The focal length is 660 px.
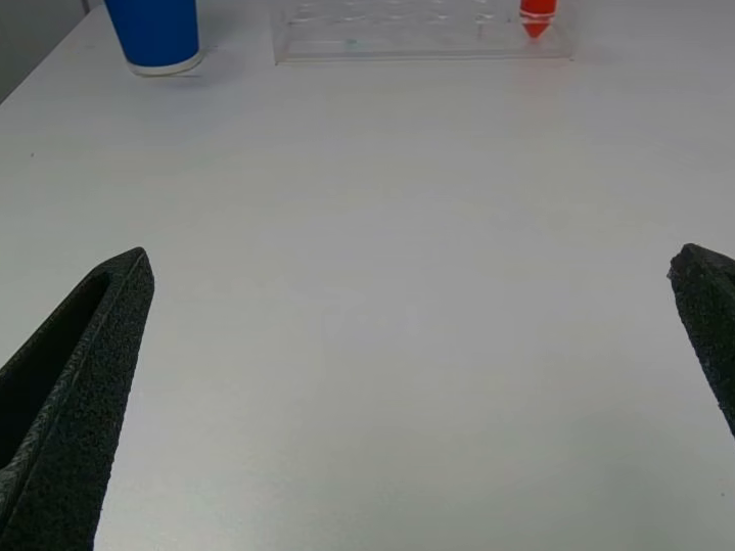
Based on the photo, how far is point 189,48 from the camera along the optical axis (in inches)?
20.40

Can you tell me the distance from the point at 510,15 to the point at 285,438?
16.46 inches

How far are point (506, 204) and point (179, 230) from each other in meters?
0.183

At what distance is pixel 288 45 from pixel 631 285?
1.178ft

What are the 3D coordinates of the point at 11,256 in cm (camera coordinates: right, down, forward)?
(-19.0, -1.0, 35.0)

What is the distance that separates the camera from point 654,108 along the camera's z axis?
0.456 meters

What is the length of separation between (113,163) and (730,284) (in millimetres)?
390

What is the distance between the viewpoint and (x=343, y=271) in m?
0.332

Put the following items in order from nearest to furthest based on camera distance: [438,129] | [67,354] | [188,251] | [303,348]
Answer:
[67,354] < [303,348] < [188,251] < [438,129]

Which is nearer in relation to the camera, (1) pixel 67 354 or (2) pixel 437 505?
(1) pixel 67 354

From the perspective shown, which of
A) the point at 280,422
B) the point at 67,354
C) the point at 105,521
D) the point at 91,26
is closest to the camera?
the point at 67,354

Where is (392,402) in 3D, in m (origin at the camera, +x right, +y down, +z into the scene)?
(0.010, 0.052, 0.268)

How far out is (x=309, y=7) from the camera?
1.905ft

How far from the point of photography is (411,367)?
0.926 ft

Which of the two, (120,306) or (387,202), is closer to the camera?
(120,306)

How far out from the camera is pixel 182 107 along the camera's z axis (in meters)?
0.477

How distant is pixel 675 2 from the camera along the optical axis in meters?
0.620

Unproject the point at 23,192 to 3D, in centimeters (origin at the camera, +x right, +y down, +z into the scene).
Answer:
(-20.9, -5.0, 39.8)

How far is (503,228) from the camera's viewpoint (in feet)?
1.165

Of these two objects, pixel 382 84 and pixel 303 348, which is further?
pixel 382 84

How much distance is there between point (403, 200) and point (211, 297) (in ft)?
0.409

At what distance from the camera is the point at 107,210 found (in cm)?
38.0

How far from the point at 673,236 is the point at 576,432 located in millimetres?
147
